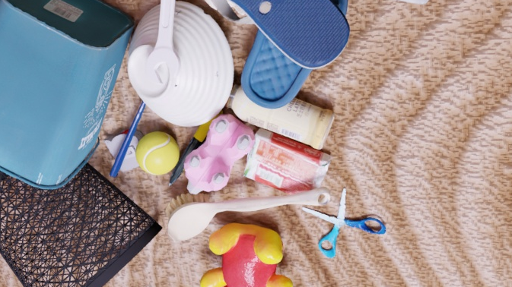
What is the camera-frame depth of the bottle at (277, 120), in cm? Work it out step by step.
Edges: (232, 95), (329, 132)
Physical size across the line of sight ≈ 14.4 cm
Size in the image = √((329 − 232)² + (132 − 95)²) = 104 px
Focal length ≈ 700 px
Distance = focal length × physical size ÷ size in the image = 700 × 14.4 ÷ 104 = 96.9 cm
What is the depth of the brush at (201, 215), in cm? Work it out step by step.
Edges: (167, 231), (327, 190)
Physical size across the line of sight ≈ 24.2 cm
Size in the image = √((327 − 167)² + (231 − 190)²) = 165 px
Distance = focal length × physical size ÷ size in the image = 700 × 24.2 ÷ 165 = 102.7 cm
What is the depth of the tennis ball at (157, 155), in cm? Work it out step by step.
Edges: (157, 131), (157, 175)
Physical size across the line of sight ≈ 6.7 cm
Size in the image = 175 − 131 = 44 px
Distance = focal length × physical size ÷ size in the image = 700 × 6.7 ÷ 44 = 106.6 cm
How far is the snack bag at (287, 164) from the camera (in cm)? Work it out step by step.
Edges: (248, 153), (323, 181)
Physical size across the line of sight ≈ 11.6 cm
Size in the image = √((323 − 248)² + (181 − 153)²) = 80 px
Distance = focal length × physical size ÷ size in the image = 700 × 11.6 ÷ 80 = 101.5 cm
